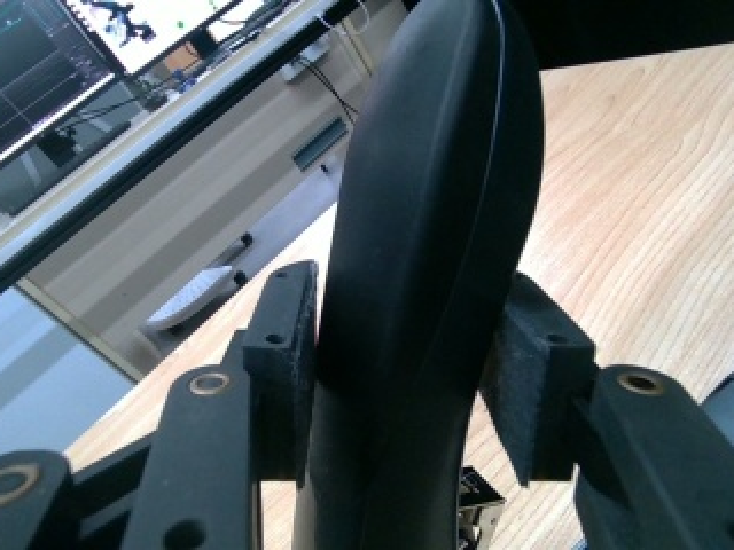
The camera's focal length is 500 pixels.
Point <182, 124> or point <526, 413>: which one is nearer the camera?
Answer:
point <526, 413>
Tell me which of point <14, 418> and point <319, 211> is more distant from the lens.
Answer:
point <319, 211>
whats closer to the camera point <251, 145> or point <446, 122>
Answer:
point <446, 122>
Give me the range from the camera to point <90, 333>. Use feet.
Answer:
roughly 4.4 ft
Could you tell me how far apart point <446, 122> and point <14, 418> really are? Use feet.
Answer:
roughly 5.1 ft
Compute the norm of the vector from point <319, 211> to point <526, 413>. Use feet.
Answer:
roughly 6.8 ft
